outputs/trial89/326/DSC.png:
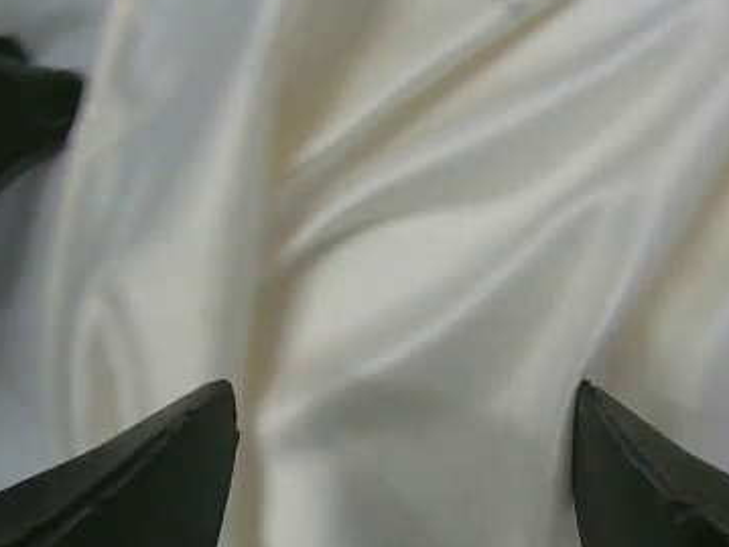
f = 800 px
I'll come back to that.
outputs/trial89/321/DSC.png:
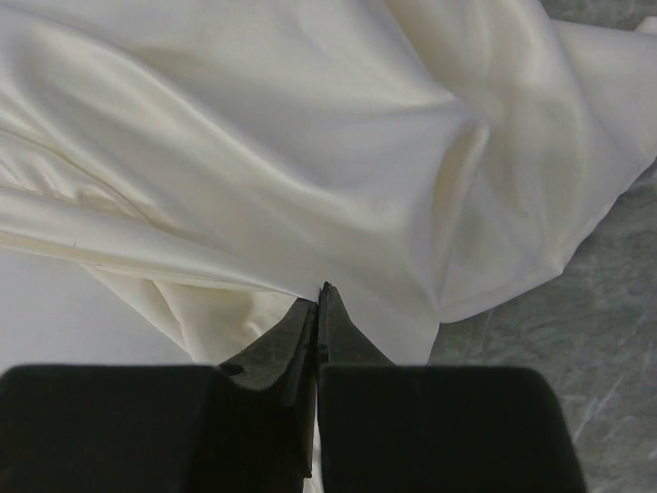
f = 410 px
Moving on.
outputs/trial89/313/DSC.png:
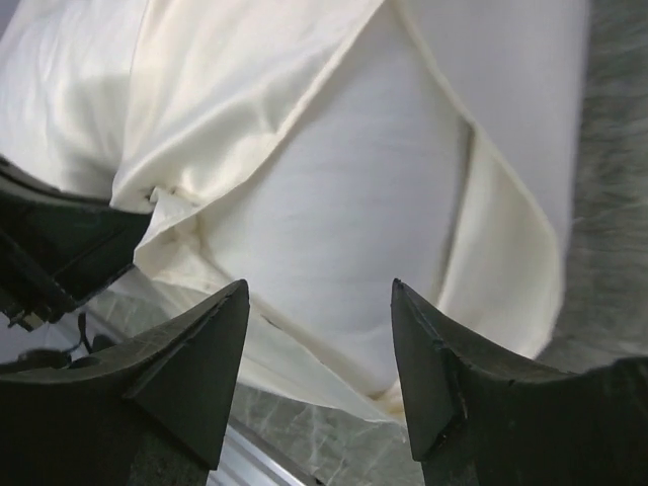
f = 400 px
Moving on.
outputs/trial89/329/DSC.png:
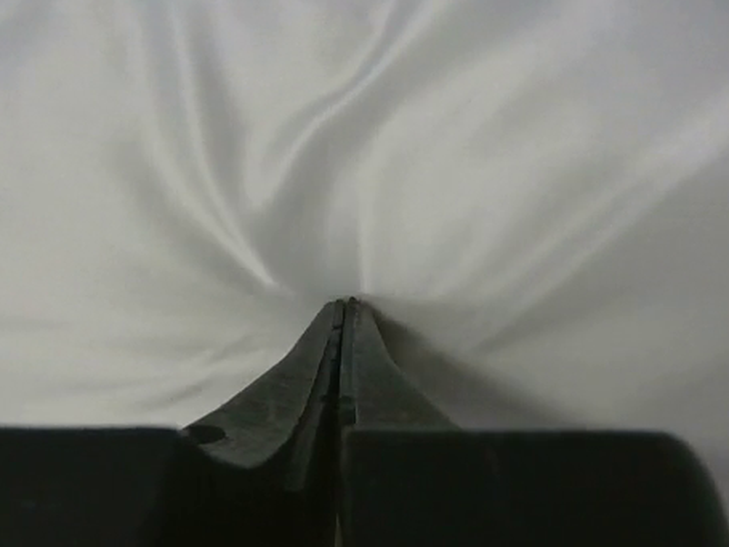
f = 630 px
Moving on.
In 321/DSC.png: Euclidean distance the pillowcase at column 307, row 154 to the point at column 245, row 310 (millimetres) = 83
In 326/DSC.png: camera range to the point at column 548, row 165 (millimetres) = 162
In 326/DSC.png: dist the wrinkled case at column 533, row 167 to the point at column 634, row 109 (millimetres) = 23
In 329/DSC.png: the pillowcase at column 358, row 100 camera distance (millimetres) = 162
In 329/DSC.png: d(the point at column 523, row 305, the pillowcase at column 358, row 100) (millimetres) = 67
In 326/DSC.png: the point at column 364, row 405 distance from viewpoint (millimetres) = 169
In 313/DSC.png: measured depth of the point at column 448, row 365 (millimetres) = 76
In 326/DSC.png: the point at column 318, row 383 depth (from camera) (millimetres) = 175
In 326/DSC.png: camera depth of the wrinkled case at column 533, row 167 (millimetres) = 163
